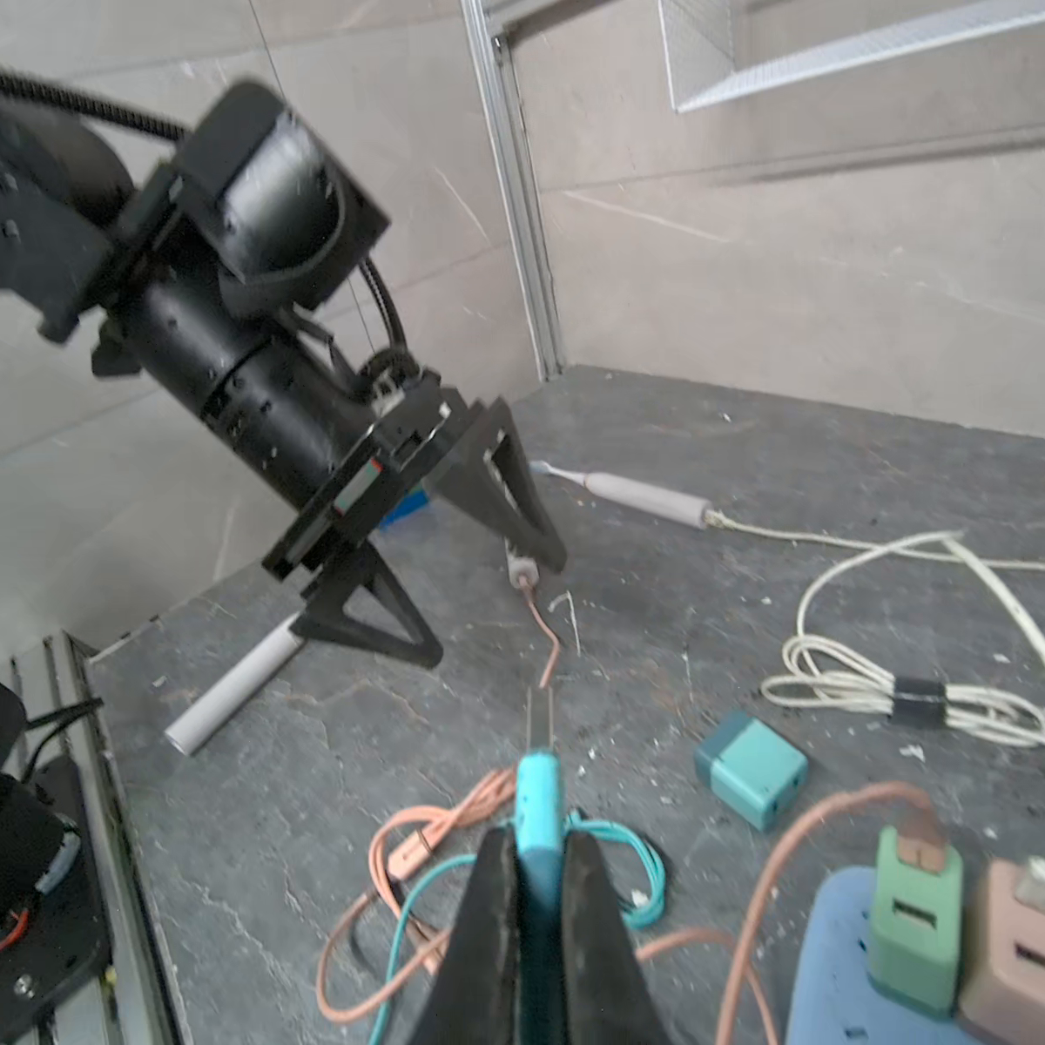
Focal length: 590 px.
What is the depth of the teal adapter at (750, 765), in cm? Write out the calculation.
Physical size: about 4.5 cm
Opposite edges: (722, 801), (777, 733)
Apparent size = sqrt((777 - 722)^2 + (801 - 733)^2) = 87 px
Depth = focal length * physical size / apparent size = 590 * 4.5 / 87 = 30.5 cm
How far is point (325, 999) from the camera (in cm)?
28.9
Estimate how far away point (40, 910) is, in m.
0.350
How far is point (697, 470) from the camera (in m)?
0.585
